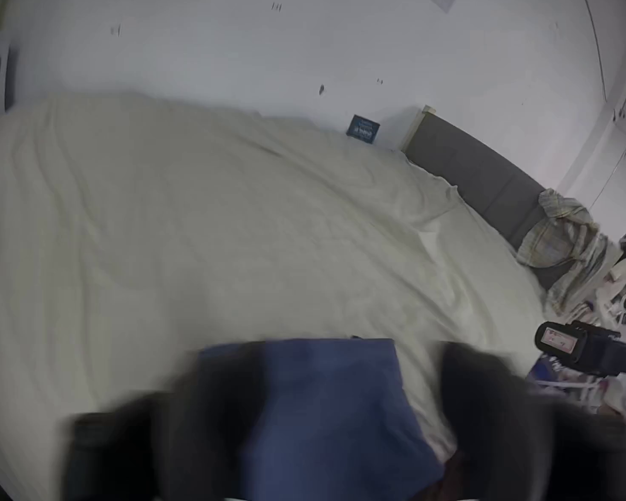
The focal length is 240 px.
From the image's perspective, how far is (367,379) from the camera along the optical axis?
0.805 feet

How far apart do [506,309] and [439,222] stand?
0.328 meters

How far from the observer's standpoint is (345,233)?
1.524 feet

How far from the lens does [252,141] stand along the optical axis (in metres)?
0.626

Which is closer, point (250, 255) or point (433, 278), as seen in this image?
point (250, 255)

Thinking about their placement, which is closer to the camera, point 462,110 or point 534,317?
point 534,317

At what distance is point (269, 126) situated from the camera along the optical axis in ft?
2.585

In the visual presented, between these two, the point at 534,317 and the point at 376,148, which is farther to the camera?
the point at 376,148

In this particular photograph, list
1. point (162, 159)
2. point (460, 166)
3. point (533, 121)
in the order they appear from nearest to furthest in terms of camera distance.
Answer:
point (162, 159) → point (460, 166) → point (533, 121)

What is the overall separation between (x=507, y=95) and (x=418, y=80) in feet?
3.018

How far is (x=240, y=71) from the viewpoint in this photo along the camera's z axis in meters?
0.801

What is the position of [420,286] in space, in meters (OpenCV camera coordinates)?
(0.203, 0.072, 0.428)

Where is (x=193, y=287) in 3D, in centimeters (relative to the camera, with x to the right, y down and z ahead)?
(-14.7, 4.6, 27.5)

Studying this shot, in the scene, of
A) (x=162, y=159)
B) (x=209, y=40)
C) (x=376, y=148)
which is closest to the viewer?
(x=162, y=159)

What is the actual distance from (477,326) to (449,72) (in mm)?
1401

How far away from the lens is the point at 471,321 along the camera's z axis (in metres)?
0.401

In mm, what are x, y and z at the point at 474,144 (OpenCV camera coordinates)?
(711, -473, 848)

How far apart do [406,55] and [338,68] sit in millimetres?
386

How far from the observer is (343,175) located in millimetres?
659

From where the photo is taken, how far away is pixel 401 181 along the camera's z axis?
2.667 feet

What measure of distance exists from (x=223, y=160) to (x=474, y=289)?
2.113 ft

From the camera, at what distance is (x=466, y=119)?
49.66 inches

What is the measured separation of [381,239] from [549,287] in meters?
0.669
